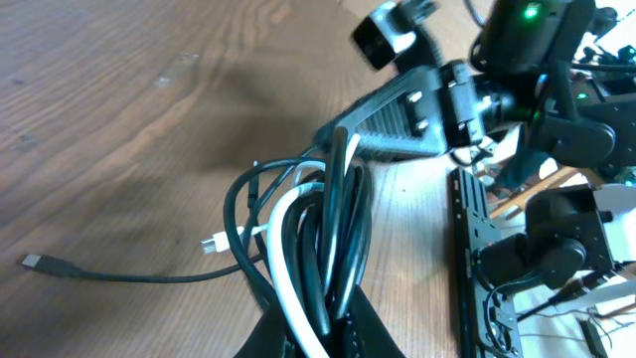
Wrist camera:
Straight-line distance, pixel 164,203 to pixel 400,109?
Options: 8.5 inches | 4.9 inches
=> 8.5 inches
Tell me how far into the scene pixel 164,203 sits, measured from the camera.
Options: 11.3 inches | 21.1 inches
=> 11.3 inches
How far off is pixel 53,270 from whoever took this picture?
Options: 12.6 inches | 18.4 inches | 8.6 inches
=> 8.6 inches
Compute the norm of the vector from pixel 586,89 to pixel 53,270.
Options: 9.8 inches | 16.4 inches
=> 16.4 inches
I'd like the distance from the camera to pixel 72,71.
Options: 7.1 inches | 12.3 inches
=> 12.3 inches
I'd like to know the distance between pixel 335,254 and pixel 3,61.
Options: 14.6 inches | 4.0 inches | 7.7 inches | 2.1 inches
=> 14.6 inches
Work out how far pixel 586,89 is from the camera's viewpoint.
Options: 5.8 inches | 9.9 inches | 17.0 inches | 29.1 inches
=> 9.9 inches
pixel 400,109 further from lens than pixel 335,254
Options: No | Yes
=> Yes
